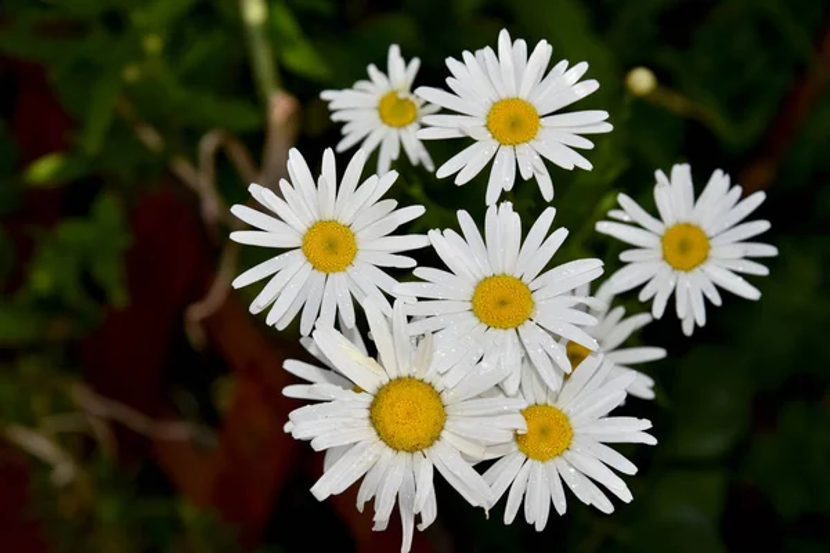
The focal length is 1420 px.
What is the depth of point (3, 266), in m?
0.41
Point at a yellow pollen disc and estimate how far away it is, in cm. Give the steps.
Position in the image: (408, 415)
Edges: (378, 391), (437, 437)
Apparent size = sqrt((437 - 378)^2 + (437 - 391)^2) = 75 px
True size ≈ 1.3 cm
Depth = focal length * true size / apparent size = 1420 * 1.3 / 75 = 24.6 cm
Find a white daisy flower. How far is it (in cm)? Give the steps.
Position in the image: (502, 297)
Edges: (401, 284), (595, 320)
Apparent size = sqrt((595 - 401)^2 + (320 - 284)^2) = 197 px
True size ≈ 3.4 cm
Depth = focal length * true size / apparent size = 1420 * 3.4 / 197 = 24.5 cm
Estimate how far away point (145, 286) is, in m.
0.40
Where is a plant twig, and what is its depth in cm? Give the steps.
Position in the image: (137, 418)
Edges: (69, 396), (209, 441)
Apparent size = sqrt((209 - 69)^2 + (441 - 396)^2) = 147 px
True size ≈ 4.1 cm
Depth = focal length * true size / apparent size = 1420 * 4.1 / 147 = 39.6 cm
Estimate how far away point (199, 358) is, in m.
0.41
